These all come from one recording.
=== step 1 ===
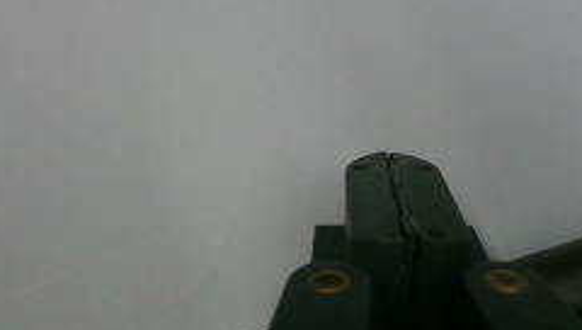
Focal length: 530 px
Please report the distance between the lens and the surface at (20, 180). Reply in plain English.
Looks like 5.2 inches.
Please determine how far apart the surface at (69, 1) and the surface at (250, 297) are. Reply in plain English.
About 3.7 inches apart.
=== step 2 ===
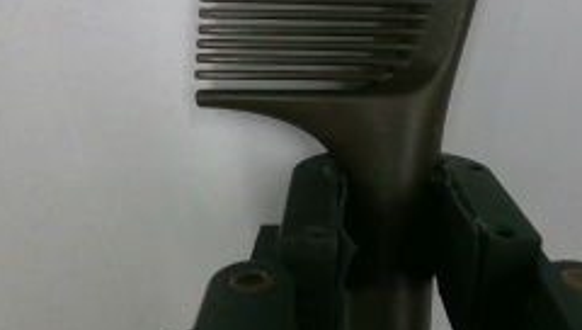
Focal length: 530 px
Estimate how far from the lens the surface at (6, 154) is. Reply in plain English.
It's 4.1 inches away.
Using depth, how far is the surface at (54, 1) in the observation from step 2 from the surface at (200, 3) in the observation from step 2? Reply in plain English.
Around 1.0 inches.
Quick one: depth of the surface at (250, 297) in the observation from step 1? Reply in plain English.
The depth is 4.6 inches.
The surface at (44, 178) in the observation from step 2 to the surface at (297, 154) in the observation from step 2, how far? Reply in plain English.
Straight line: 1.9 inches.
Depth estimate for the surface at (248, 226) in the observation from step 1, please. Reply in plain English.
4.8 inches or so.
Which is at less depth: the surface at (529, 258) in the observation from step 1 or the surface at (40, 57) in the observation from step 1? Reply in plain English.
the surface at (529, 258) in the observation from step 1
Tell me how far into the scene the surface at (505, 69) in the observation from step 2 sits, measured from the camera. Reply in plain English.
4.0 inches, roughly.
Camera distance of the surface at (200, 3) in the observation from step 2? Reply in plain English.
Maybe 3.8 inches.
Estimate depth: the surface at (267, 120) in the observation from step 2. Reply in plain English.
That's 3.8 inches.
